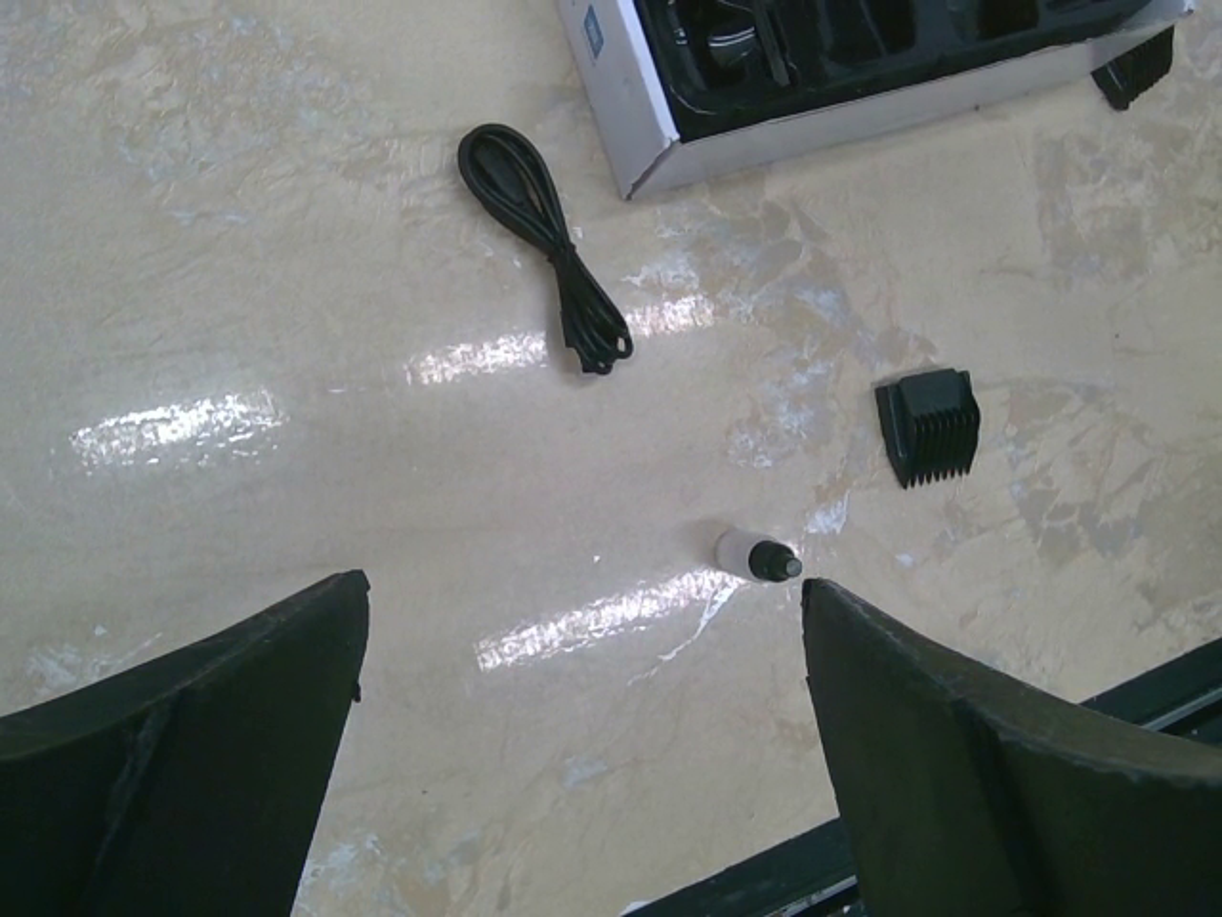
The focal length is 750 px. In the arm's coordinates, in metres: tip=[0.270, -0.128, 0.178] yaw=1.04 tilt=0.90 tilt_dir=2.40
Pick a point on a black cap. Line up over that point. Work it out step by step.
Black cap: pixel (770, 562)
Going straight down, the gripper lands at: (496, 535)
Gap right in the image ≈ 0.105 m
Gap up in the image ≈ -0.010 m
Image right, in the arm's axes = (cos(yaw), sin(yaw)) = (cos(1.04), sin(1.04)) = (0.506, 0.862)
Image up, in the arm's axes = (-sin(yaw), cos(yaw)) = (-0.862, 0.506)
Move = gap right * image right + gap up * image up = 0.105 * (0.506, 0.862) + (-0.010) * (-0.862, 0.506) = (0.062, 0.085) m
Goal = tip + move = (0.270, -0.128) + (0.062, 0.085) = (0.332, -0.043) m
Distance to move = sqrt(0.062^2 + 0.085^2) = 0.105 m
Lined up to begin with (within 0.02 m)? 0.105 >= 0.02, so no
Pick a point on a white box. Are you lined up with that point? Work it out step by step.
White box: pixel (652, 161)
Going straight down, the gripper lands at: (496, 535)
Gap right in the image ≈ 0.054 m
Gap up in the image ≈ 0.144 m
Image right, in the arm's axes = (cos(yaw), sin(yaw)) = (cos(1.04), sin(1.04)) = (0.506, 0.862)
Image up, in the arm's axes = (-sin(yaw), cos(yaw)) = (-0.862, 0.506)
Move = gap right * image right + gap up * image up = 0.054 * (0.506, 0.862) + 0.144 * (-0.862, 0.506) = (-0.097, 0.119) m
Goal = tip + move = (0.270, -0.128) + (-0.097, 0.119) = (0.173, -0.009) m
Distance to move = sqrt((-0.097)^2 + 0.119^2) = 0.154 m
Lined up (within 0.02 m)? 0.154 >= 0.02, so no
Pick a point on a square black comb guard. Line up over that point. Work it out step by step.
Square black comb guard: pixel (927, 409)
Going straight down, the gripper lands at: (496, 535)
Gap right in the image ≈ 0.201 m
Gap up in the image ≈ 0.057 m
Image right, in the arm's axes = (cos(yaw), sin(yaw)) = (cos(1.04), sin(1.04)) = (0.506, 0.862)
Image up, in the arm's axes = (-sin(yaw), cos(yaw)) = (-0.862, 0.506)
Move = gap right * image right + gap up * image up = 0.201 * (0.506, 0.862) + 0.057 * (-0.862, 0.506) = (0.053, 0.202) m
Goal = tip + move = (0.270, -0.128) + (0.053, 0.202) = (0.323, 0.074) m
Distance to move = sqrt(0.053^2 + 0.202^2) = 0.209 m
Lined up to begin with (within 0.02 m)? 0.209 >= 0.02, so no
